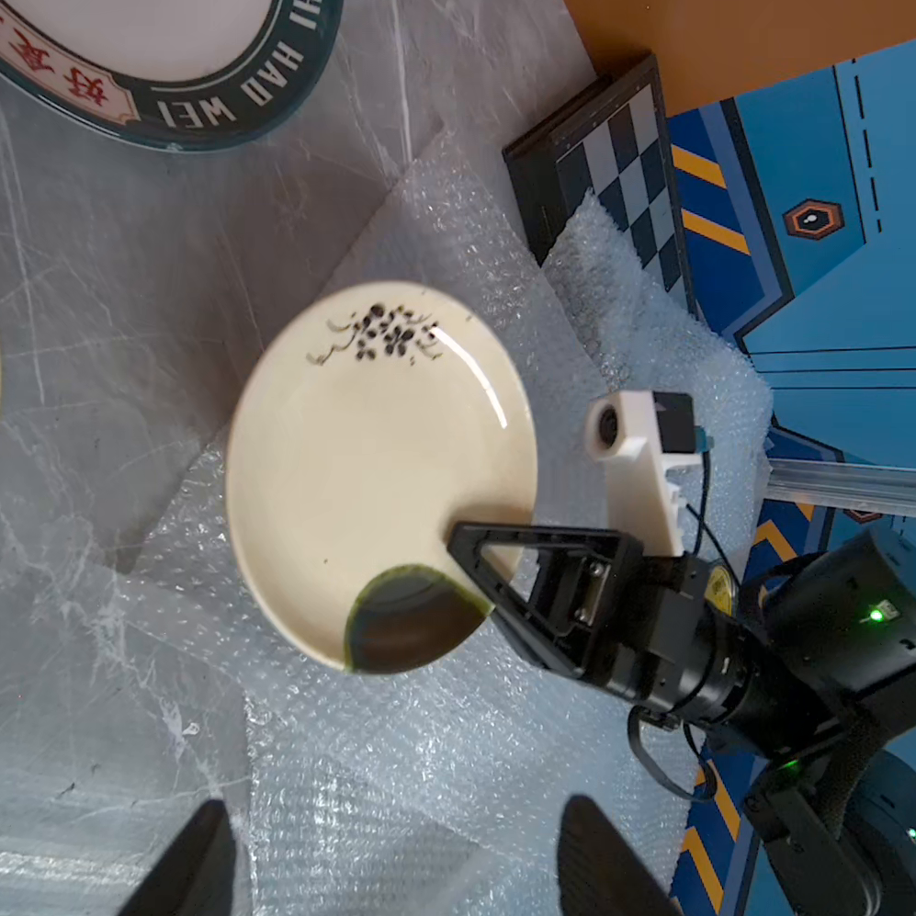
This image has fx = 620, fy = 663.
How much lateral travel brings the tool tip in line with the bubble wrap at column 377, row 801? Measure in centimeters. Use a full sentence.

Laterally, the bubble wrap at column 377, row 801 lies away from the gripper tips by 1.5 centimeters left.

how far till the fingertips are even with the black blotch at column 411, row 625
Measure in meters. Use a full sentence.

The gripper's remaining advance to be level with the black blotch at column 411, row 625 is 0.159 meters.

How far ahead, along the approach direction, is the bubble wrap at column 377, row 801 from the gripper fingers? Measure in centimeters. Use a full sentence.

The bubble wrap at column 377, row 801 lies ahead of the gripper tips, along the gripper axis, by 19.7 centimeters.

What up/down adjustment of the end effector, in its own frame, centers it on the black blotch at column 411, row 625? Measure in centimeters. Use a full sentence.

For the arm to point straight at the black blotch at column 411, row 625, its up/down shift in the gripper's frame is 9.1 centimeters down.

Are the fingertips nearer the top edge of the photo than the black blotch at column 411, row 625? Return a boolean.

False.

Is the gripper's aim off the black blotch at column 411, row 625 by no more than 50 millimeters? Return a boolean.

false

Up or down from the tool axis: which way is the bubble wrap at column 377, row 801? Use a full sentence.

In the end effector's frame, the vertical direction toward the bubble wrap at column 377, row 801 is down.

